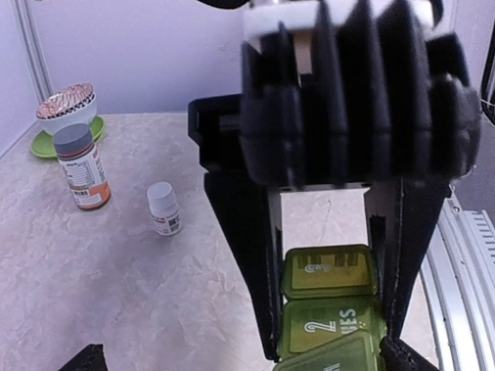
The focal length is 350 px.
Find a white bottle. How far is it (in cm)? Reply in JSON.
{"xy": [160, 194], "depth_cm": 37.2}
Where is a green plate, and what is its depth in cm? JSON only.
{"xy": [43, 148], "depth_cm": 55.6}
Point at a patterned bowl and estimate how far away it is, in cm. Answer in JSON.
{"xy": [71, 106], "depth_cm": 57.4}
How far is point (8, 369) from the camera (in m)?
0.26
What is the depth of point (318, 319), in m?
0.12
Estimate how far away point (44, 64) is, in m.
0.69
